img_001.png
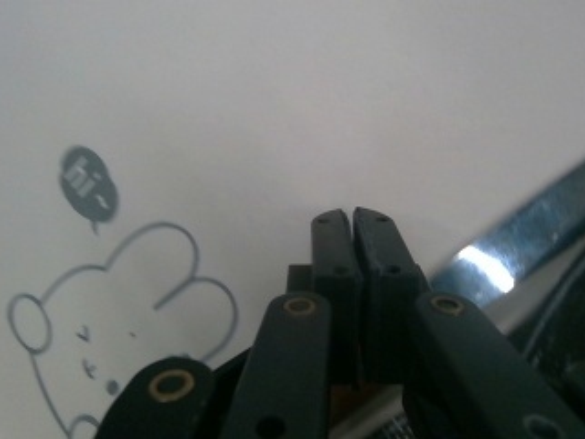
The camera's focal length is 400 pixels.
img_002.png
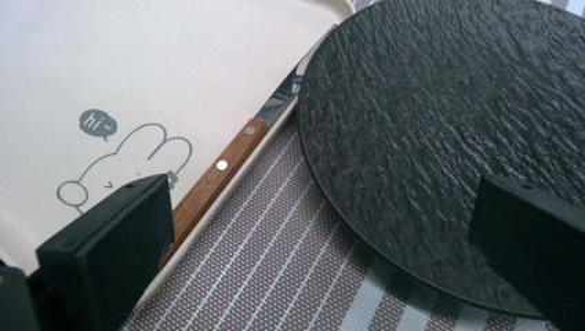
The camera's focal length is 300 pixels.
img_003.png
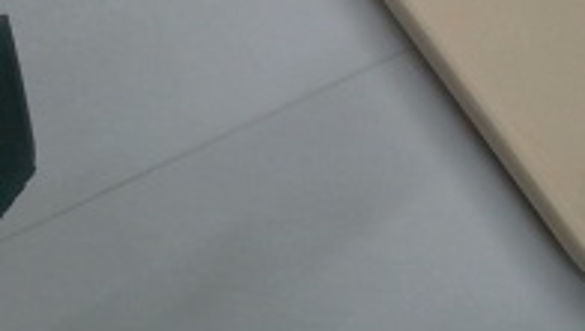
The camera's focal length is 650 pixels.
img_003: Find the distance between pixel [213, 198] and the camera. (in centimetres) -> Estimated at 17.1 cm.
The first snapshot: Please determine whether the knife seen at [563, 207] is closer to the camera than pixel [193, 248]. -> yep
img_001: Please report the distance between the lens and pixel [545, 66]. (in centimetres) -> It's roughly 11.0 cm from the lens.
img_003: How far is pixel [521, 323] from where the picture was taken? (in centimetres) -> Somewhere near 17.8 cm.
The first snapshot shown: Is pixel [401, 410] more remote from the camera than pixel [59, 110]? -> nope
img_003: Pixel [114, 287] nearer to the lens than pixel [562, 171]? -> yep
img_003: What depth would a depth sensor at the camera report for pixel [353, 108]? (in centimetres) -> I'd say 19.1 cm.
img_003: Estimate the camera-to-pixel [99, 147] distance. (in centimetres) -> Looks like 16.9 cm.
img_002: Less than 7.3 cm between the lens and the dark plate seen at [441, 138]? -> nope
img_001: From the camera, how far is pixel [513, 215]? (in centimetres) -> Pixel [513, 215] sits about 10.7 cm away.
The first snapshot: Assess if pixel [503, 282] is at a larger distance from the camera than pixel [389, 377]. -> yep
